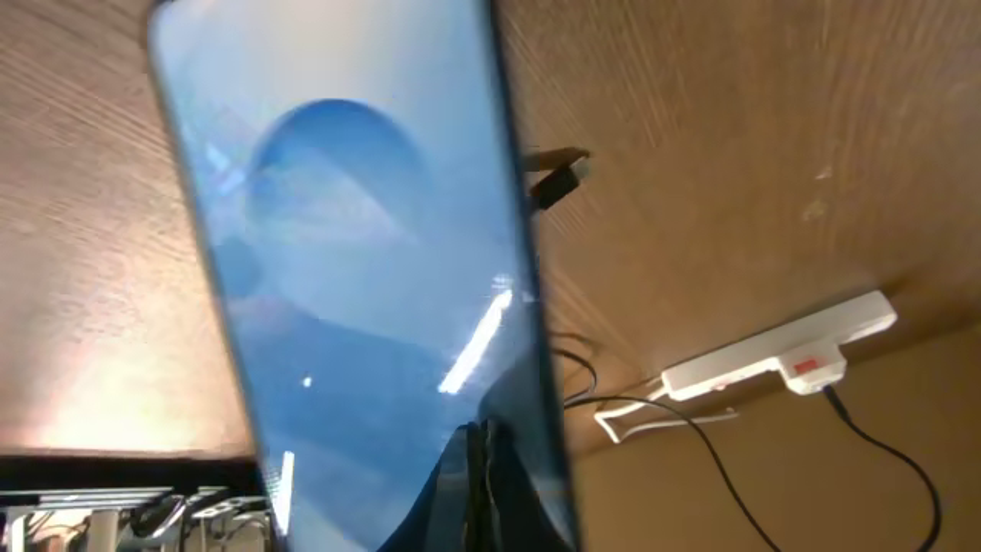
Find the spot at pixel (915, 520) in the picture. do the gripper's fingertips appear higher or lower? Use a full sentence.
In the picture, the gripper's fingertips appear higher than the spot at pixel (915, 520).

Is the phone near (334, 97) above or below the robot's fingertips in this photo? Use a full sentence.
The phone near (334, 97) appears above the robot's fingertips in the photo.

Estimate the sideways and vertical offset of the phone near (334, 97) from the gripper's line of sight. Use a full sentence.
The planar move that aligns the end effector with the phone near (334, 97) is 4.0 centimeters to the left and 5.7 centimeters up.

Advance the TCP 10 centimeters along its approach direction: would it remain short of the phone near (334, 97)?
No.

